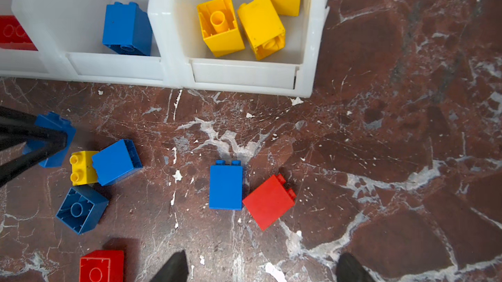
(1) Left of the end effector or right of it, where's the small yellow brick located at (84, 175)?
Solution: left
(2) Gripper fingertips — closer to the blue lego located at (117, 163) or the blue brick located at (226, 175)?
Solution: the blue brick
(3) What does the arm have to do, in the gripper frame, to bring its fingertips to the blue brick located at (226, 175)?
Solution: left: 0.034 m, down: 0.050 m, forward: 0.118 m
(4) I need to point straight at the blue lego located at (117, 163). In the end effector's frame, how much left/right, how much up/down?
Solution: left: 0.146 m, down: 0.048 m
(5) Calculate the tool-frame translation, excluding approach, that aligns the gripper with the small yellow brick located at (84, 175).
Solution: left: 0.179 m, down: 0.059 m
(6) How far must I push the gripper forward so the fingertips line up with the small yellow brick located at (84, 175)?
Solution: 0.128 m
